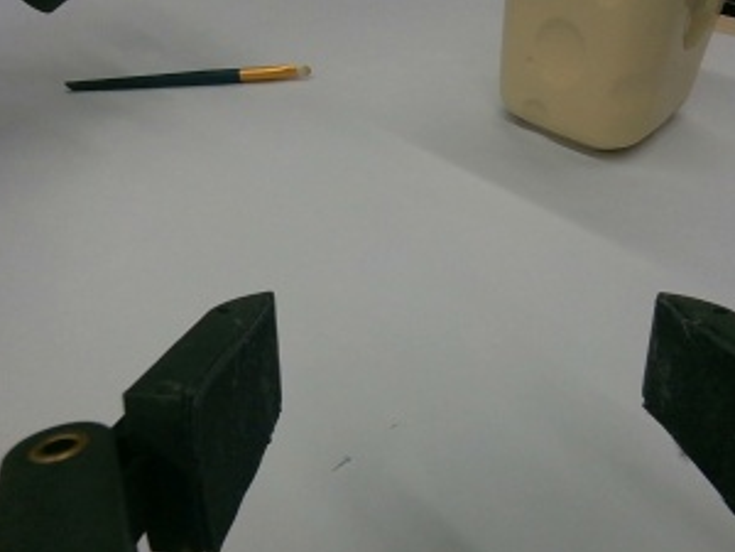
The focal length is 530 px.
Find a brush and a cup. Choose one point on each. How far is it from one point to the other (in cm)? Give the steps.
Brush: at (184, 79), depth ≈ 33.3 cm
Cup: at (601, 62), depth ≈ 22.7 cm
Gap across the image ≈ 22.7 cm
Depth gap = 33.3 − 22.7 = 10.6 cm
Distance = √(gap across the image² + depth gap²) = √(22.7² + 10.6²) = 25.1 cm
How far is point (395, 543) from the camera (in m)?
0.141
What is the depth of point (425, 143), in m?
0.277
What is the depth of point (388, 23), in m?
0.396
